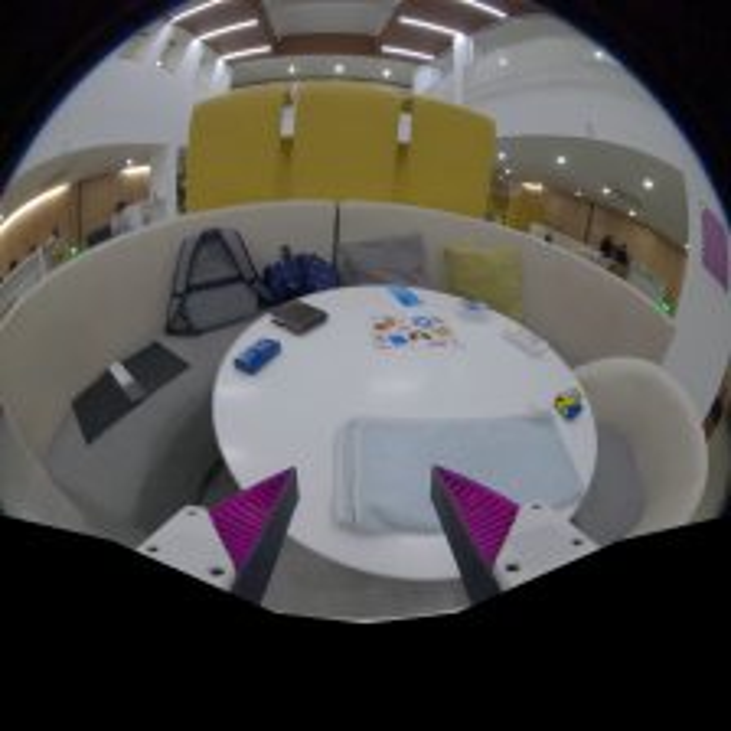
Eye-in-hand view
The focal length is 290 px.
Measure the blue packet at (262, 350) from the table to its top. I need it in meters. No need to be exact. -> 0.02
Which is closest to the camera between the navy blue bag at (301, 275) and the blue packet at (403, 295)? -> blue packet
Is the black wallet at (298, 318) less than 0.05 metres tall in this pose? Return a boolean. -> True
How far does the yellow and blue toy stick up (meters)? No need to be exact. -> 0.03
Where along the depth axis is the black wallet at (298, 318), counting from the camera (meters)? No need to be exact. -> 0.65
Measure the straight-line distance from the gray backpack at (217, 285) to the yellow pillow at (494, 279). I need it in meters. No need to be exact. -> 1.32
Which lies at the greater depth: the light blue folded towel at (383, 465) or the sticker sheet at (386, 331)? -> sticker sheet
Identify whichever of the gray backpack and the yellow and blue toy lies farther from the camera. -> gray backpack
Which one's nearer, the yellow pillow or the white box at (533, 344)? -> white box
